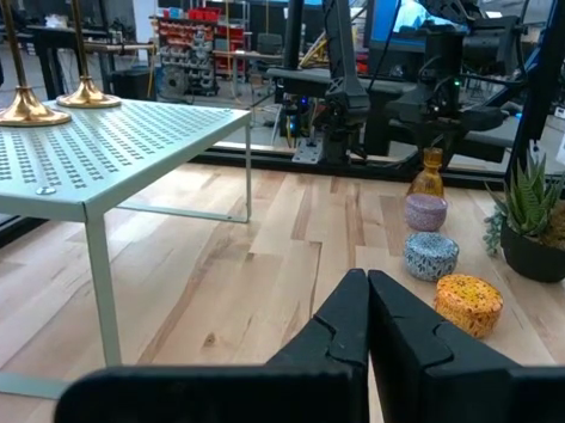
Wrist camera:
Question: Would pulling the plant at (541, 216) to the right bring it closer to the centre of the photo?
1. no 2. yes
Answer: 1

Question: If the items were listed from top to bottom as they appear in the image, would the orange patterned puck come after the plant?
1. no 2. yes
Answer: 2

